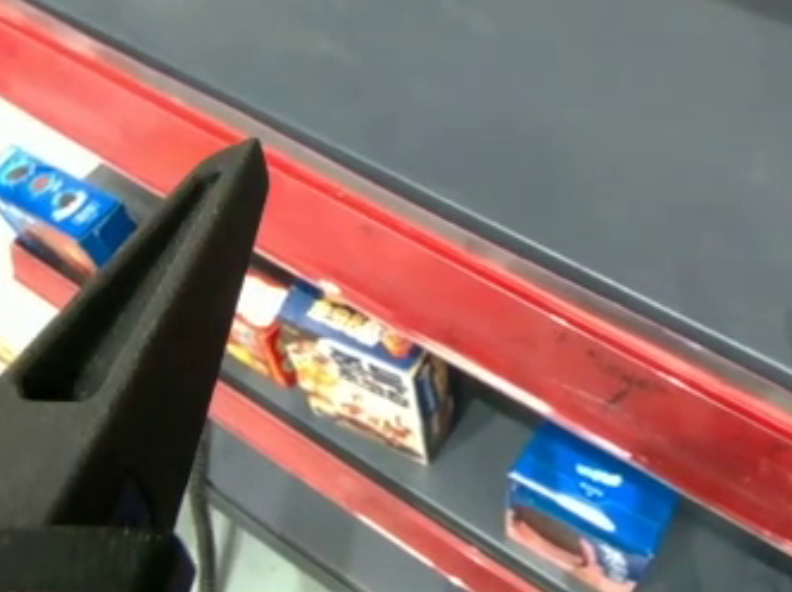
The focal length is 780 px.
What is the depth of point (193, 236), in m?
0.10
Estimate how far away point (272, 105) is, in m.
0.29
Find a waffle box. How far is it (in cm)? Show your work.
Position in the image: (372, 381)
Endpoints: (281, 334), (449, 418)
Span in the image = √((449 - 281)² + (418 - 334)²) = 188 px
Physical span ≈ 14.2 cm
Depth = focal length · physical span / span in the image = 780 · 14.2 / 188 = 58.9 cm
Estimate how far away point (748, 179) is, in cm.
27.7
